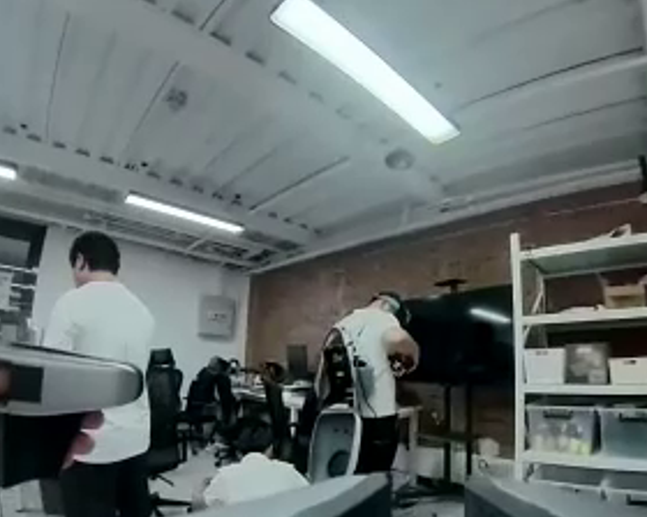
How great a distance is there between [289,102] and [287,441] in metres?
2.298

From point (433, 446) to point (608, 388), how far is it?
1732mm

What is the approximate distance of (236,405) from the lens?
3814mm

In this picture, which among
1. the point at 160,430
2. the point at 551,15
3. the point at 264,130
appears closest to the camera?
the point at 551,15

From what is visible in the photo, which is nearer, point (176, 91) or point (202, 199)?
point (176, 91)

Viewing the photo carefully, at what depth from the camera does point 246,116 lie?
259.1cm

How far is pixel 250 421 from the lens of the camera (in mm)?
3660

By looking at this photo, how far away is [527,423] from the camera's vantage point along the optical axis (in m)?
1.638

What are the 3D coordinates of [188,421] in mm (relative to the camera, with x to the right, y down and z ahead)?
(-1707, 1881, 3972)

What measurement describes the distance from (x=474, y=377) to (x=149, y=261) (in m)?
4.334

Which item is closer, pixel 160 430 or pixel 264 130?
pixel 160 430

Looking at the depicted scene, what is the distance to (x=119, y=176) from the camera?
335.4cm

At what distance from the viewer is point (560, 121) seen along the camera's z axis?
203.3 centimetres

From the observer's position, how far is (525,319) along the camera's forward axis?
1.776 metres

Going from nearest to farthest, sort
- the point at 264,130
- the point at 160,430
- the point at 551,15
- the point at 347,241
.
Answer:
the point at 551,15
the point at 160,430
the point at 264,130
the point at 347,241

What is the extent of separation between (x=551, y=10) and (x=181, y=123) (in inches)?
100.78

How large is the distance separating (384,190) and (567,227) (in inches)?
69.51

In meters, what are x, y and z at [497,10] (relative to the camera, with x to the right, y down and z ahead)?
(0.772, -1.279, 1.426)

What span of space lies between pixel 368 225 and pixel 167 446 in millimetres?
2912

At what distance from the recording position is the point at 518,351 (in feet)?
5.738

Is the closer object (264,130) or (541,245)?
(541,245)

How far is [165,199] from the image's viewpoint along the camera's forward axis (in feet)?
11.954

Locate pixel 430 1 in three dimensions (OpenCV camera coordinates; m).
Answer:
(0.443, -1.284, 1.486)
